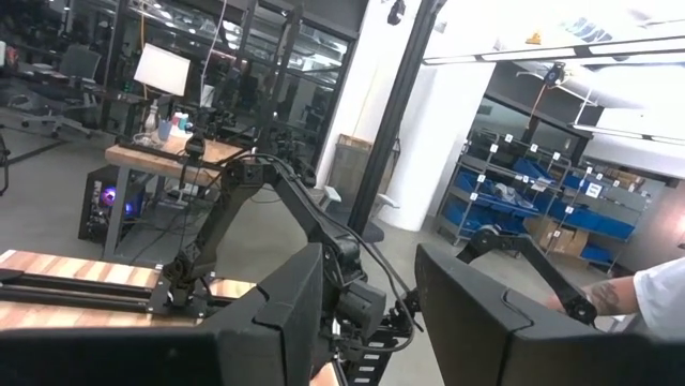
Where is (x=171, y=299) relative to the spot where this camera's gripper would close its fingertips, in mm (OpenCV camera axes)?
(-407, 217, 682)

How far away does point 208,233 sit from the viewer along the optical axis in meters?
0.735

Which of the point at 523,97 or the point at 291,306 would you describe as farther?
the point at 523,97

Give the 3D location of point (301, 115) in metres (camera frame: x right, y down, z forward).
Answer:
(-0.601, -1.127, 4.818)

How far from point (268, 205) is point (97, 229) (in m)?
1.822

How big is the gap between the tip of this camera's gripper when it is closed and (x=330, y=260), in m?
0.459

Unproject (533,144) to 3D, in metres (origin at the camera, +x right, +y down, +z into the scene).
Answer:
(2.850, -0.790, 5.204)

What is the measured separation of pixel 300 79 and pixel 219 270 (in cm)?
312.9

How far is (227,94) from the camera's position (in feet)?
11.029

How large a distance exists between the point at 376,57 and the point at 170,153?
11.094 ft

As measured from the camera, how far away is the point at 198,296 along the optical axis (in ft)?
2.684

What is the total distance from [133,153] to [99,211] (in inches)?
32.23

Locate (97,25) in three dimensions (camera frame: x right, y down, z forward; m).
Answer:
(-2.559, -1.776, 3.559)

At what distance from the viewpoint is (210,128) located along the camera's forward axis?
2588mm

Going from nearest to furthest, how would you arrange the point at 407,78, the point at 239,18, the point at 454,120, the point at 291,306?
the point at 291,306 < the point at 407,78 < the point at 239,18 < the point at 454,120

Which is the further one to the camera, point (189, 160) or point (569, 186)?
point (569, 186)

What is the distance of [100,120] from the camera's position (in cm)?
399.0

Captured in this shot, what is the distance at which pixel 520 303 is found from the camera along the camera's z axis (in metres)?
0.068

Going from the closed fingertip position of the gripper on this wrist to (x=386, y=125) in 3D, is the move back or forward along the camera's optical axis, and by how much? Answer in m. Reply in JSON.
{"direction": "forward", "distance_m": 0.674}

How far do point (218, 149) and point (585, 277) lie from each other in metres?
5.259

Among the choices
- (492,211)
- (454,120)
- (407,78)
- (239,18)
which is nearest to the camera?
(407,78)

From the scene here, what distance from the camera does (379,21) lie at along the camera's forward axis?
14.884 feet

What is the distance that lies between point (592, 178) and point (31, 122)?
288.65 inches

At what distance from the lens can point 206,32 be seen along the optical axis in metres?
3.796

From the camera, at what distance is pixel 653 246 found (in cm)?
483.2

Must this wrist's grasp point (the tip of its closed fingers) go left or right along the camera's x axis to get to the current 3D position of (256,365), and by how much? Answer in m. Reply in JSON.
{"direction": "left", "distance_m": 0.021}

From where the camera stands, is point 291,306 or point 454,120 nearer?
point 291,306
